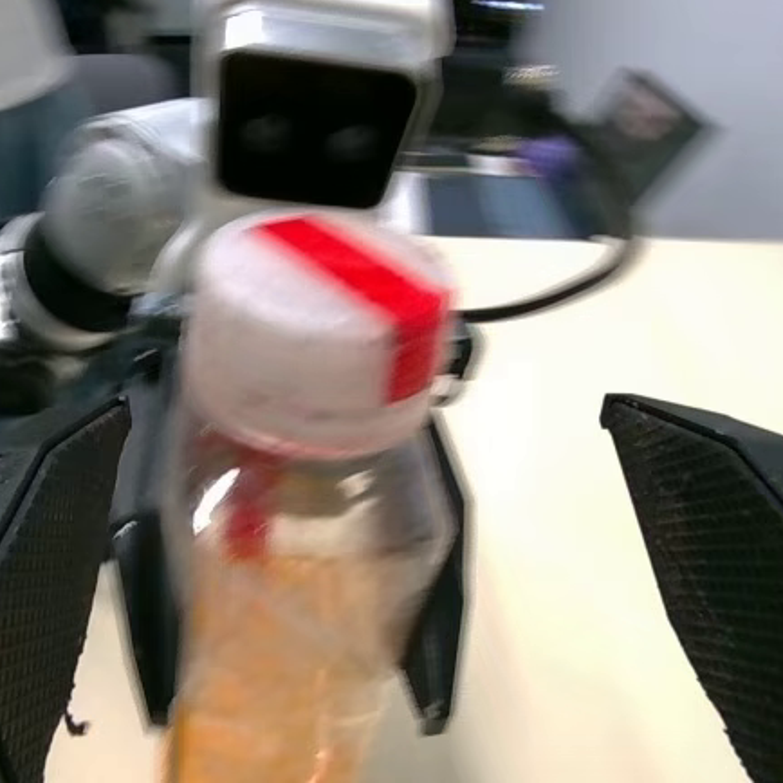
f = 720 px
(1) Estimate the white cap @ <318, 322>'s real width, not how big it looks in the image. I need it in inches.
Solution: 1.3
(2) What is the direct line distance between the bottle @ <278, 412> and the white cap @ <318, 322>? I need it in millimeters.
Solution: 14
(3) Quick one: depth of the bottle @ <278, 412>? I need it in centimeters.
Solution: 9.2
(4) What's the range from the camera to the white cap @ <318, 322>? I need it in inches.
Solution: 3.4
